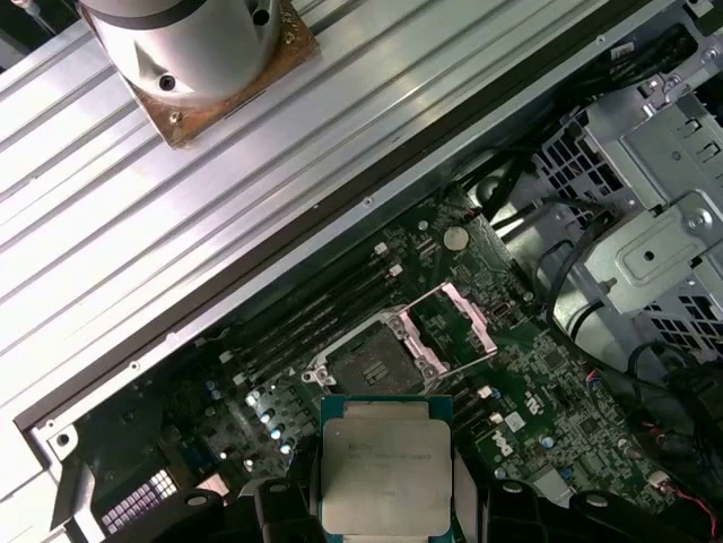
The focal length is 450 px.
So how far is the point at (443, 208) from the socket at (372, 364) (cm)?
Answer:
Around 13.8 centimeters.
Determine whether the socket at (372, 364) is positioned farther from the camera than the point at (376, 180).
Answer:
yes
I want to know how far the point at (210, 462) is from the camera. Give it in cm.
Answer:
The camera is 35.3 centimeters from the point at (210, 462).
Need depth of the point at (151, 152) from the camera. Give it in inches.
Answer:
Depth: 15.7 inches.
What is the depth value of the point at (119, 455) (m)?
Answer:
I'd estimate 0.263 meters.
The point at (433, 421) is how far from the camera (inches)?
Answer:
Around 5.9 inches.
